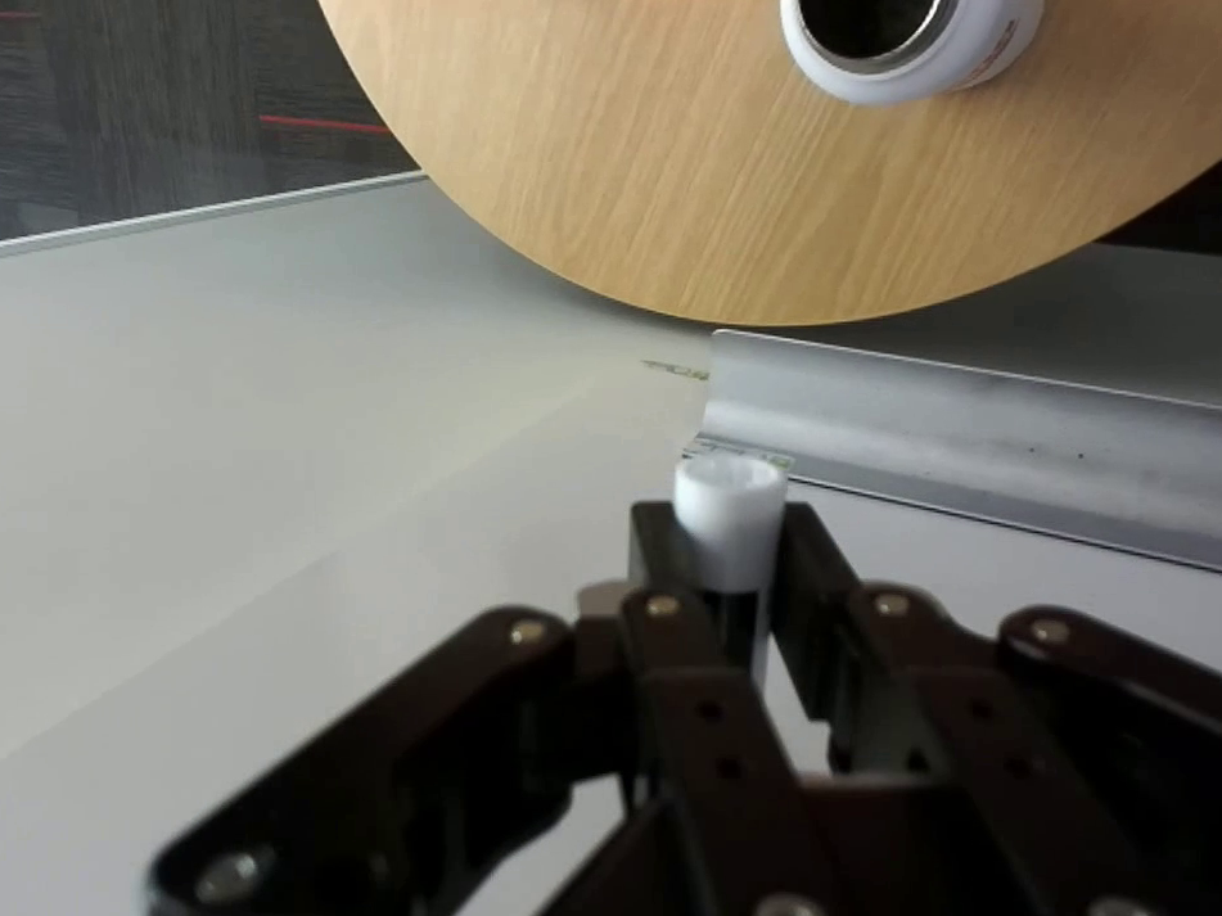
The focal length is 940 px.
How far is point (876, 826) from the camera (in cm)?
9.0
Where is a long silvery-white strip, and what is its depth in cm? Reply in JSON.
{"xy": [1212, 487], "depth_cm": 38.3}
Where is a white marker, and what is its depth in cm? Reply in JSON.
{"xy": [726, 483], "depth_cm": 15.7}
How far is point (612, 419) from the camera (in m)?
0.50
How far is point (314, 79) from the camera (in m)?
1.83
